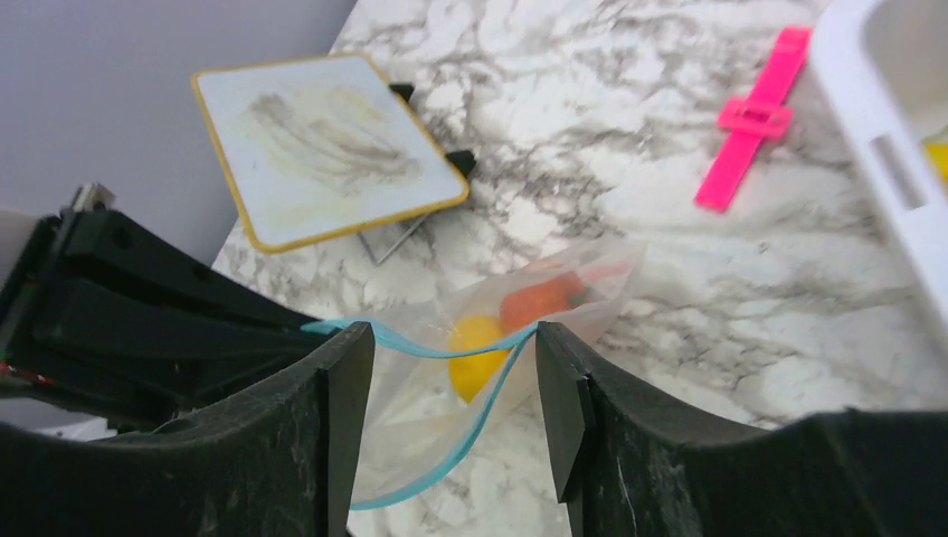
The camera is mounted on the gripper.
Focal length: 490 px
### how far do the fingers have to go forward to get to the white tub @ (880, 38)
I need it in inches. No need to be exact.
Around 7 in

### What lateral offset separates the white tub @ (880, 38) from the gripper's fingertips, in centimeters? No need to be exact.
Right 22 cm

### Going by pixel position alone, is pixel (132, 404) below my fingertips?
Yes

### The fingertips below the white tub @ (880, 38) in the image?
Yes

